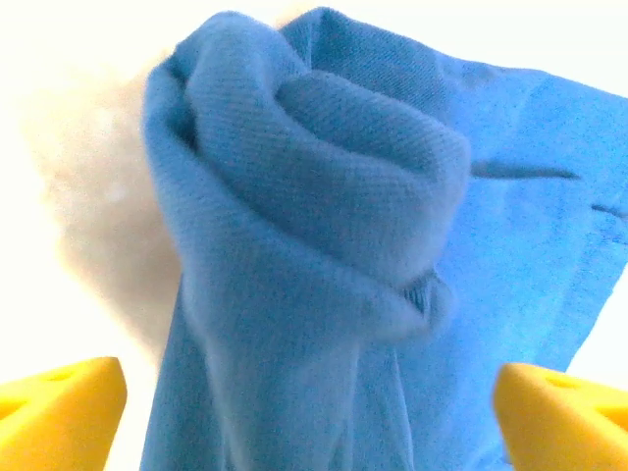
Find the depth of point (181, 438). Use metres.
0.123
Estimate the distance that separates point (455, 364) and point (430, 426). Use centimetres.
3.7
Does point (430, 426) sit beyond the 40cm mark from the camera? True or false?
False
